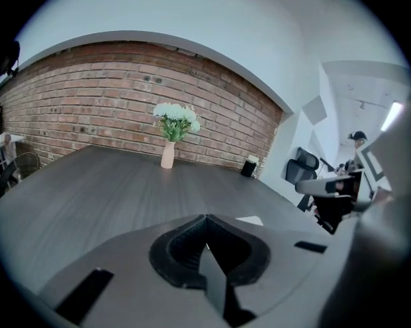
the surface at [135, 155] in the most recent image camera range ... 48.5 centimeters.
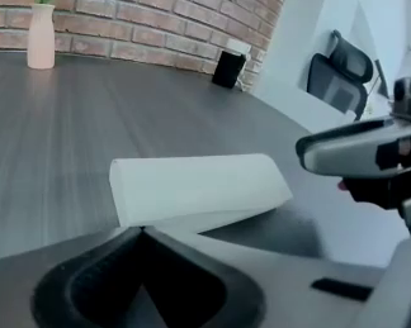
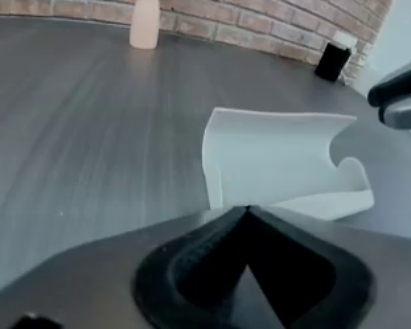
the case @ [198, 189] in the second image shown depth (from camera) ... 14.1 centimeters.
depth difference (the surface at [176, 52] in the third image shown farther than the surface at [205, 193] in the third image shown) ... 21.4 centimeters.
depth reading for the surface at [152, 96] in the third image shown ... 24.9 centimeters.
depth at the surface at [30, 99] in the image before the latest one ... 17.2 centimeters.
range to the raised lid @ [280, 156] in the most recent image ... 21.3 centimeters.
